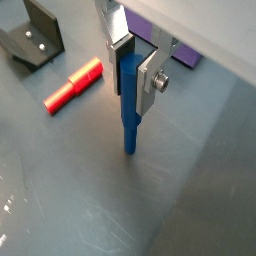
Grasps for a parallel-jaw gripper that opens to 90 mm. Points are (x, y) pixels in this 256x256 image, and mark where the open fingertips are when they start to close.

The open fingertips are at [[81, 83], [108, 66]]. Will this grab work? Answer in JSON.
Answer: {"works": false, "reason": "finger_hits_object"}

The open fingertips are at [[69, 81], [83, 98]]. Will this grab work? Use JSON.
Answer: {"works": true}

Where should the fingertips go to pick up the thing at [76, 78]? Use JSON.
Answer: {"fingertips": [[81, 65], [101, 91]]}

